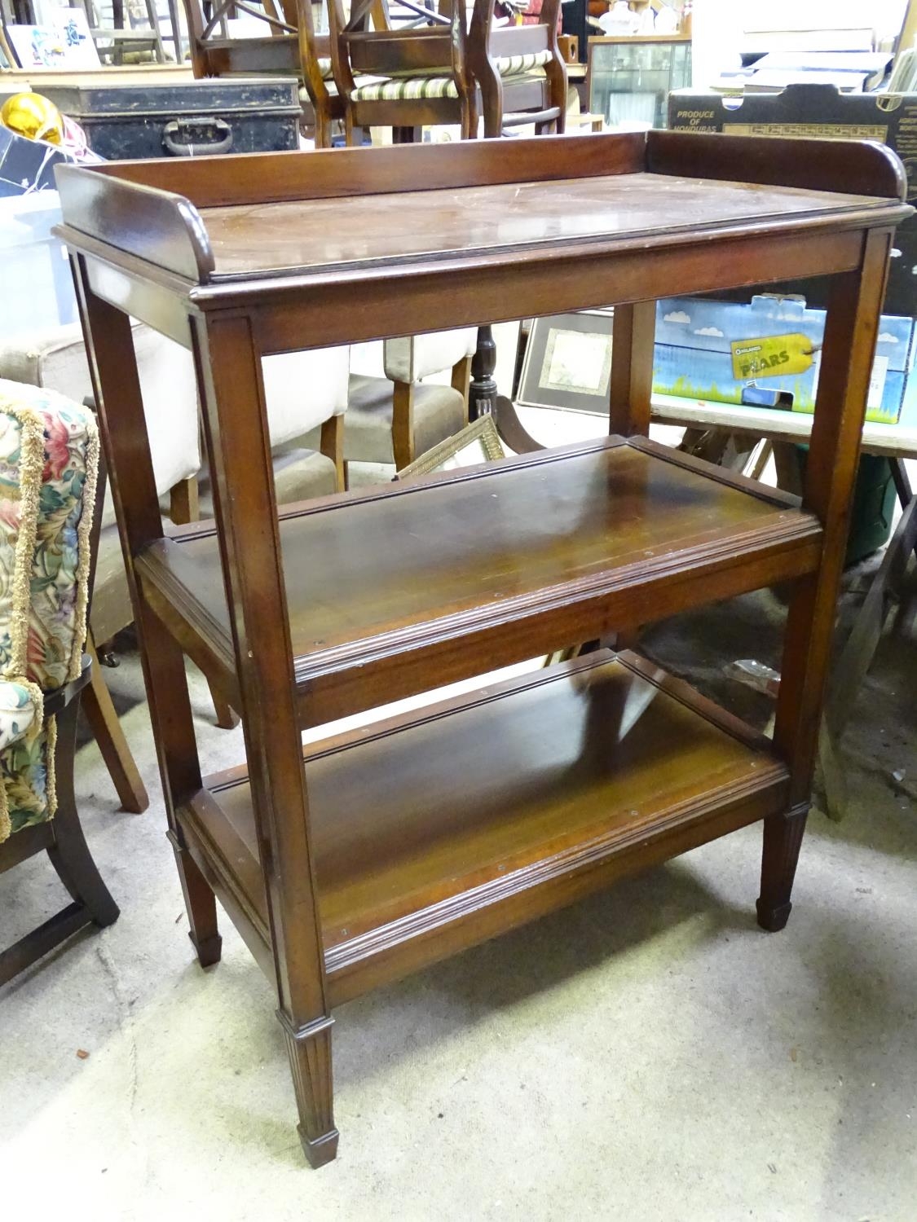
Using depth, how far is the fluted leg detail at (313,1087) from the chair leg at (72,833)?
[A] 1.7 feet
[B] 3.2 feet
[C] 0.5 feet
[D] 0.9 feet
A

Guess how far the chair leg at (72,833) is from the lens.
[A] 11.7 feet
[B] 6.7 feet
B

Along the viewing direction, how far away is the buffet bottom shelf at (491,813)?
[A] 3.6 feet
[B] 6.3 feet
B

